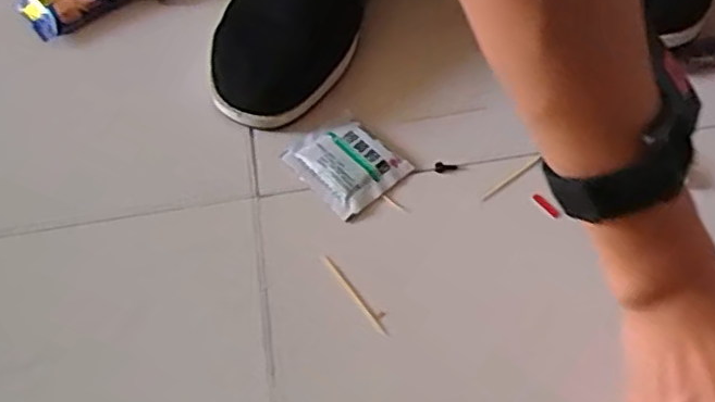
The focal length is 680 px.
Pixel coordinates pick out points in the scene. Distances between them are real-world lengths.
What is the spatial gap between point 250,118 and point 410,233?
0.13m

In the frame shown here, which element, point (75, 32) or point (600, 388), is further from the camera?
point (75, 32)

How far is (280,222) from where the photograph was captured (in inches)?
16.88

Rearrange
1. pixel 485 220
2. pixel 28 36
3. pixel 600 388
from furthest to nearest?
1. pixel 28 36
2. pixel 485 220
3. pixel 600 388

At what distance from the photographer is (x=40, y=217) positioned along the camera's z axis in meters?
0.45

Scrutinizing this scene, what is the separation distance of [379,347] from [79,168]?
0.23m

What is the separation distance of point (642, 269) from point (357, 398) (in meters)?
0.20

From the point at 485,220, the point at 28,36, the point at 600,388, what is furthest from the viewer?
the point at 28,36

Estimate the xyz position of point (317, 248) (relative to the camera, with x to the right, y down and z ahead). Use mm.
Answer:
(-24, 29, 423)

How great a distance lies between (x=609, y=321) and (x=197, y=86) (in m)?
0.34

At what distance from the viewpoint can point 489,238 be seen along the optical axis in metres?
0.42

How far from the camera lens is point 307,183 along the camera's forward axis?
0.43 m

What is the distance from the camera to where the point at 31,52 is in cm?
50.0

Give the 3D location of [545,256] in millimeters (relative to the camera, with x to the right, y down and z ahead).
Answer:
(118, 35, 414)

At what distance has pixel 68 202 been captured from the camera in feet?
1.49

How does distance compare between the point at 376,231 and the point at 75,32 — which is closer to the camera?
the point at 376,231

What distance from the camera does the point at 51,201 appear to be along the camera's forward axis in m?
0.45

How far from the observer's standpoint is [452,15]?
560mm

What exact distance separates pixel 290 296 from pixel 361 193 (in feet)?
0.25

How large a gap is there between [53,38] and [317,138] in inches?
8.30

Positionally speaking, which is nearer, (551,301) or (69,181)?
(551,301)

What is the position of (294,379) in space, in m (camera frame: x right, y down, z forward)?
(-0.037, 0.107, 0.415)

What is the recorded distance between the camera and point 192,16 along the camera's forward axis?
52.4cm
